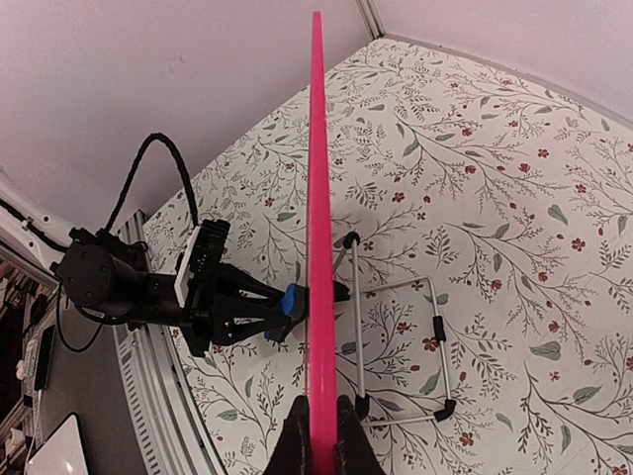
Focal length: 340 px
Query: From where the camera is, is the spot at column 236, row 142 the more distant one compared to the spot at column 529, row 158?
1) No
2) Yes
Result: 2)
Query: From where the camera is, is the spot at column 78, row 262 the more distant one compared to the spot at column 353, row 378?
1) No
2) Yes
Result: 1)
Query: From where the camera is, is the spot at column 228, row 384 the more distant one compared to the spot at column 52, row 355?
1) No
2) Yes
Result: 1)
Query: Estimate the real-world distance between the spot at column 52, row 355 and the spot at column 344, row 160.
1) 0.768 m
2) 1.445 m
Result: 1)
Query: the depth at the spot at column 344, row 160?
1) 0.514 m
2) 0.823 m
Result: 1)
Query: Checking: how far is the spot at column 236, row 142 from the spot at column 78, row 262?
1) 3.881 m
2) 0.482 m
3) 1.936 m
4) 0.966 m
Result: 2)
